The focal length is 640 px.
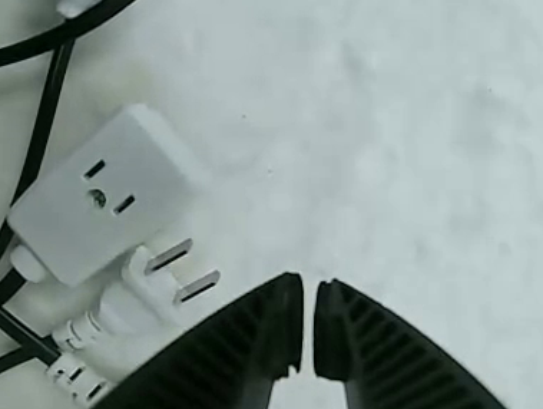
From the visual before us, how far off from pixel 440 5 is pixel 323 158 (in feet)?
0.188

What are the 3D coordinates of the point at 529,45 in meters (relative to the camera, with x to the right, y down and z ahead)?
(0.077, -0.048, 0.187)

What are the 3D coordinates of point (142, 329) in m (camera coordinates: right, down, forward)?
(-0.037, 0.036, 0.194)

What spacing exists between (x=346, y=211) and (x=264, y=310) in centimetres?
7.5

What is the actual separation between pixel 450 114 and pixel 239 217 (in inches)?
2.78

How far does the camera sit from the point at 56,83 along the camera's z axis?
189 millimetres

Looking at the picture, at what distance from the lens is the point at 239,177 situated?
196 mm

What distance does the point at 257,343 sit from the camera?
0.372ft

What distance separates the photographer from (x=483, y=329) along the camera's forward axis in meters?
0.192

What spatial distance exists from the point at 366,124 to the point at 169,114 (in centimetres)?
5.8

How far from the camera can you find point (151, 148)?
0.577 feet

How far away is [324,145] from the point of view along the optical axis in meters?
0.194

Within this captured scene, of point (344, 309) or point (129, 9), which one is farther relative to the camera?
point (129, 9)

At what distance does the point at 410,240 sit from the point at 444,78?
0.163 ft

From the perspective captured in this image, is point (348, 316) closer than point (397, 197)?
Yes

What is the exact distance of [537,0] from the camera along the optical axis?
7.34 inches

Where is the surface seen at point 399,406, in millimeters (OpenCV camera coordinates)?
(19, 31, 96)

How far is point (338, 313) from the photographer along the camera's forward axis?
0.124 meters

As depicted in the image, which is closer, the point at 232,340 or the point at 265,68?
the point at 232,340

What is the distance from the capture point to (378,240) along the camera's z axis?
0.194 m

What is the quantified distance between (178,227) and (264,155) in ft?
0.110
